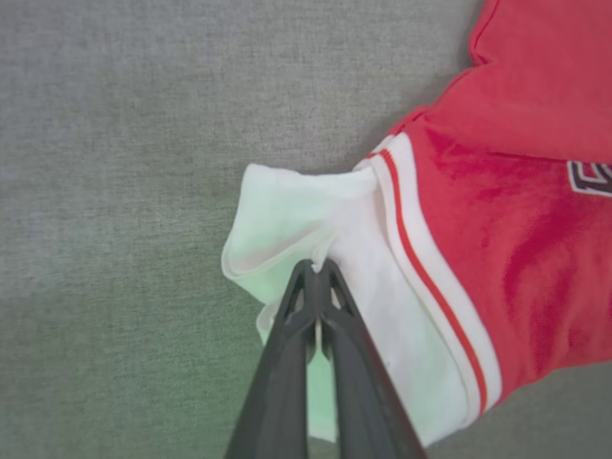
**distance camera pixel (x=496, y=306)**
5.0 inches

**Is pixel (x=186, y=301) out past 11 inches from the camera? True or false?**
False

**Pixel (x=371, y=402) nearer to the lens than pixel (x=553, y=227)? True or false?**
True

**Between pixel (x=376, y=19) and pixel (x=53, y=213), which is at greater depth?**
Pixel (x=376, y=19)

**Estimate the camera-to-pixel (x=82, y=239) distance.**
4.9 inches

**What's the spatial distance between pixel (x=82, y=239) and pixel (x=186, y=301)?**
1.9 inches

